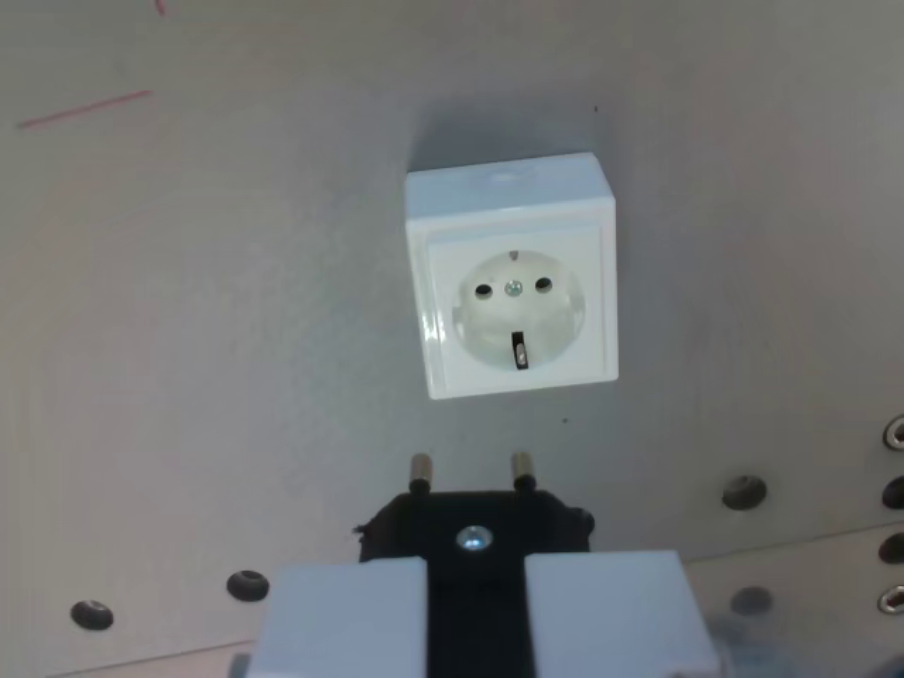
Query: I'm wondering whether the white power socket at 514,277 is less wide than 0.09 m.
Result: yes
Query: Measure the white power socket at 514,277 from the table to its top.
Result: approx. 0.051 m
